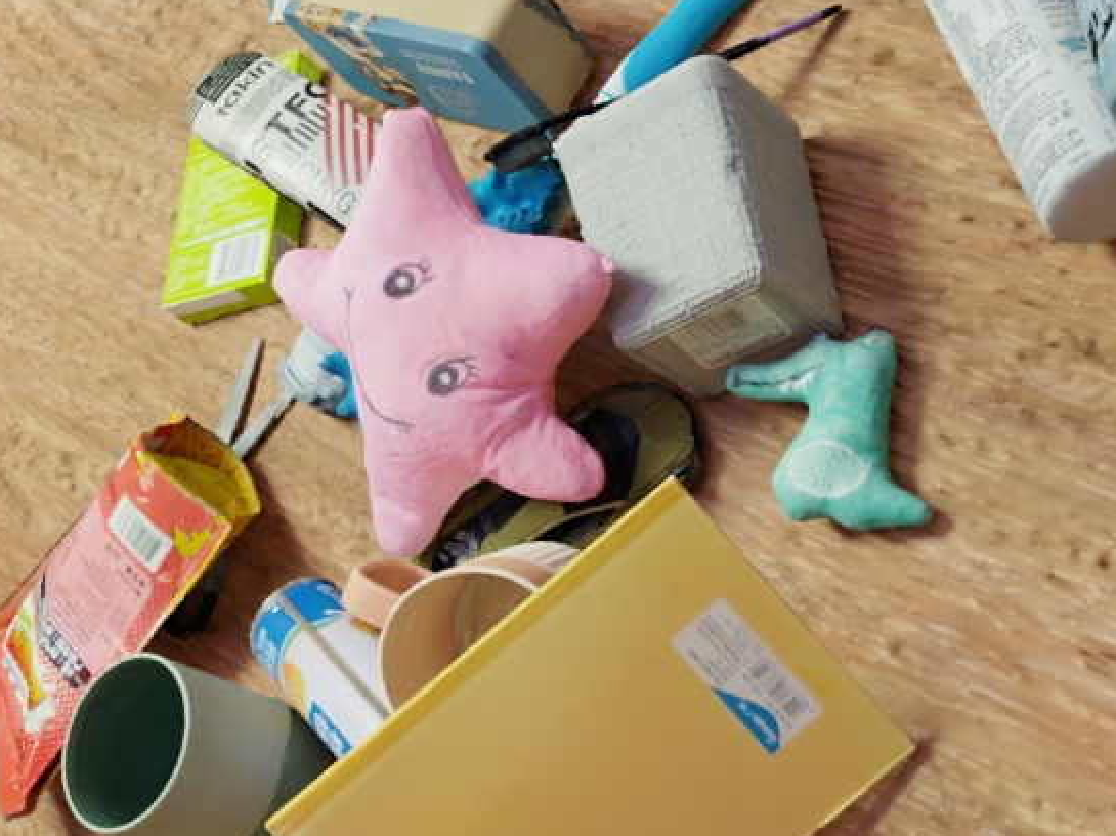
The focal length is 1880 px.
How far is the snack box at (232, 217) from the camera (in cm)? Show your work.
Opposite edges: (223, 156), (192, 325)
Physical size ≈ 10.1 cm
Apparent size = √((223 - 192)² + (325 - 156)²) = 172 px
Distance from the camera = focal length × physical size / apparent size = 1880 × 10.1 / 172 = 110.4 cm
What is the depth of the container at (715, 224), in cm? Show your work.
Opposite edges: (632, 93), (720, 392)
Physical size ≈ 13.9 cm
Apparent size = √((720 - 632)² + (392 - 93)²) = 312 px
Distance from the camera = focal length × physical size / apparent size = 1880 × 13.9 / 312 = 83.8 cm
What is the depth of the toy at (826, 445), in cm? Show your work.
Opposite edges: (816, 336), (857, 531)
Physical size ≈ 8.3 cm
Apparent size = √((857 - 816)² + (531 - 336)²) = 199 px
Distance from the camera = focal length × physical size / apparent size = 1880 × 8.3 / 199 = 78.4 cm
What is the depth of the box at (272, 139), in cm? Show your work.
Opposite edges: (200, 81), (364, 183)
Physical size ≈ 10.8 cm
Apparent size = √((364 - 200)² + (183 - 81)²) = 193 px
Distance from the camera = focal length × physical size / apparent size = 1880 × 10.8 / 193 = 105.2 cm
